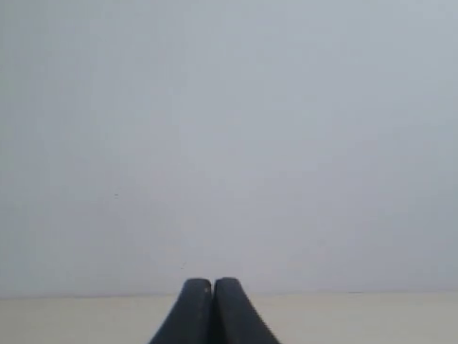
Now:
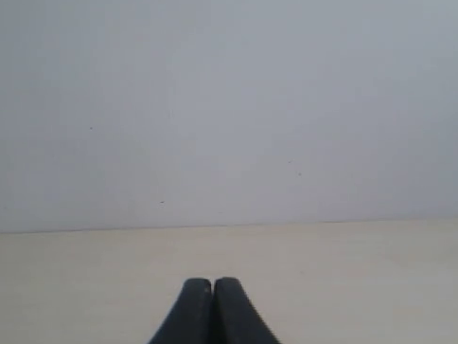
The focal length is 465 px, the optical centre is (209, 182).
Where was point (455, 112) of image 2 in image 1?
out of view
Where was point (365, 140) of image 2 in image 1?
[392, 210]
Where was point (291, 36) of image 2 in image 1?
[316, 110]
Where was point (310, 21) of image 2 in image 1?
[334, 96]
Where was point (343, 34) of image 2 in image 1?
[366, 109]
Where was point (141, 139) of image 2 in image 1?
[169, 205]
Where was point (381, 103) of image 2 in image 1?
[407, 174]
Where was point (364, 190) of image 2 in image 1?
[392, 260]
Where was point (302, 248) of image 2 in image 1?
[330, 320]
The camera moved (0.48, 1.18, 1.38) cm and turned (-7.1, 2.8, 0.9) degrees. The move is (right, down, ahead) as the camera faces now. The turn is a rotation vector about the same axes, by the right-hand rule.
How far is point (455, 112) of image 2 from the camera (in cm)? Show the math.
In image 1: out of view, so can't triangulate
Depth ~ 62.4 cm
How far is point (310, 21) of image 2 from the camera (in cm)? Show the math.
In image 1: (334, 96)
Lens distortion: small
Corrected for the turn = (334, 96) rotated by (7.1, -2.8, -0.9) degrees = (312, 34)
Parallax in y = 34 - 21 = 13 px
Pixels from centre = 34 - 182 = -148 px
Depth = (focal length * move down - pixels from centre * move ahead) / parallax = (465 * 1.18 - (-148) * 1.38) / 13 = (548.7 - (-204.24)) / 13 = 752.94 / 13 = 57.9 cm
